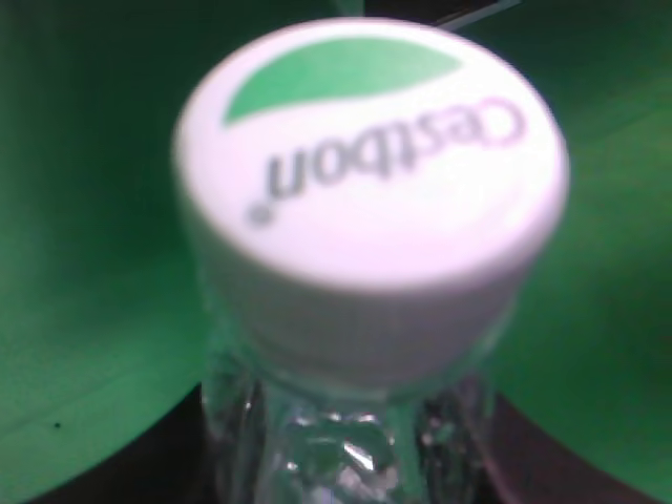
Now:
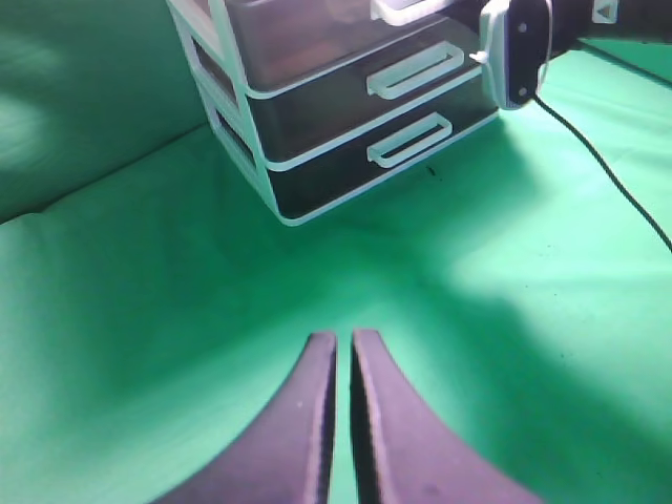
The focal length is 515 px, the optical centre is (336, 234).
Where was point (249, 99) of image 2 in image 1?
out of view
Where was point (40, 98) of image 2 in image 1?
out of view
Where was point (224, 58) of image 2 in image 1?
out of view
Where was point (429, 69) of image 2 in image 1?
out of view
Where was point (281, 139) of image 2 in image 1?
out of view
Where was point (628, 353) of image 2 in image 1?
out of view
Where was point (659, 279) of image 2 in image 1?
out of view
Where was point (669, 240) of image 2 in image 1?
out of view
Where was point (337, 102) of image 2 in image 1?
out of view
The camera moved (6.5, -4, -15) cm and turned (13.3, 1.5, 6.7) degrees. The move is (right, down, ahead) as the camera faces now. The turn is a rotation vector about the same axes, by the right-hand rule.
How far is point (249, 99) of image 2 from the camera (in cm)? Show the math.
In image 1: out of view, so can't triangulate
Depth: about 48.5 cm
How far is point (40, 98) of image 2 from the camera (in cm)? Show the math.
In image 1: out of view, so can't triangulate
Depth: about 59.6 cm
